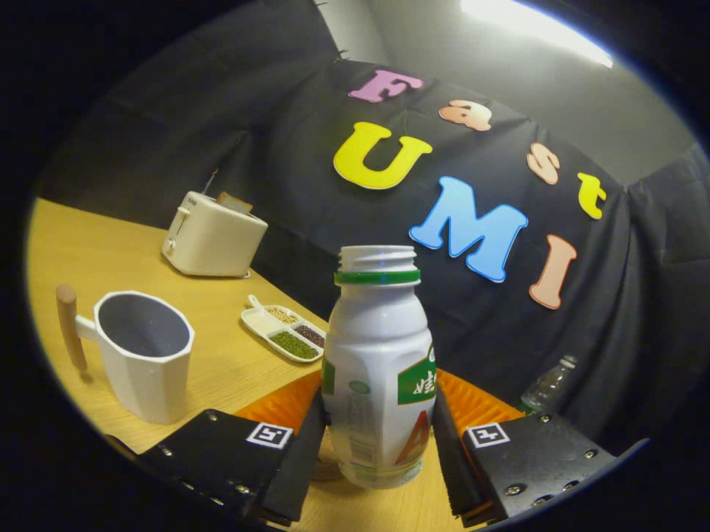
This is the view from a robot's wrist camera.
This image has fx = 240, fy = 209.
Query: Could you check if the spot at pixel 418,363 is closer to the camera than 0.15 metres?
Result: yes
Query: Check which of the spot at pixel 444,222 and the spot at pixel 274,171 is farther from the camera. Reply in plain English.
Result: From the camera's viewpoint, the farther of the spot at pixel 444,222 and the spot at pixel 274,171 is the spot at pixel 274,171.
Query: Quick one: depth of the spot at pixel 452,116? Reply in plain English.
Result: Relative to the camera, the spot at pixel 452,116 sits at a depth of 0.646 metres.
